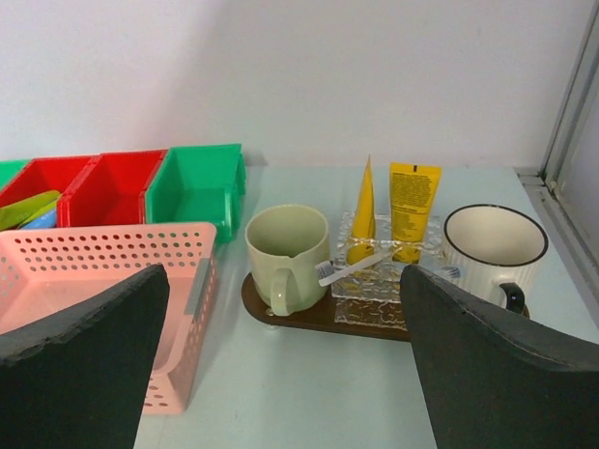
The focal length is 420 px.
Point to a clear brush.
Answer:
(354, 267)

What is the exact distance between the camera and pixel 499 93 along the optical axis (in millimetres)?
675

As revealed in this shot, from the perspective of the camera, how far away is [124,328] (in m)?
0.107

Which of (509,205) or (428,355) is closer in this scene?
(428,355)

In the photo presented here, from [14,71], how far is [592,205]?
99.3 cm

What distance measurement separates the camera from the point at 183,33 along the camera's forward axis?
67.0 cm

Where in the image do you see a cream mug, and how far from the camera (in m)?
[288,245], 0.476 m

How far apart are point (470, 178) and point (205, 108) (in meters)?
0.475

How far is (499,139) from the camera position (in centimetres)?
72.1

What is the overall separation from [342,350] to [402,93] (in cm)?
45.0

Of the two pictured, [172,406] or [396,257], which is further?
[396,257]

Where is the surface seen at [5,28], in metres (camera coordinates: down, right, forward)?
(-0.341, -0.511, 0.696)

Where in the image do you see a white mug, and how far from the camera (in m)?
[495, 248], 0.428 m

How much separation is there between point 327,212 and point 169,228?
0.789 ft

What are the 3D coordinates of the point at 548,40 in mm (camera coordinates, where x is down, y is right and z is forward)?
(-272, 365, 621)

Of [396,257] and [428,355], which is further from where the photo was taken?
[396,257]

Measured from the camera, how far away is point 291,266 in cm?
39.8

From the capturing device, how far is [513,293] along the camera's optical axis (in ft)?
1.121

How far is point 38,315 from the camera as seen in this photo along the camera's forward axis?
501mm

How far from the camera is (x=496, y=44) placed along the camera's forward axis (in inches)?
24.92
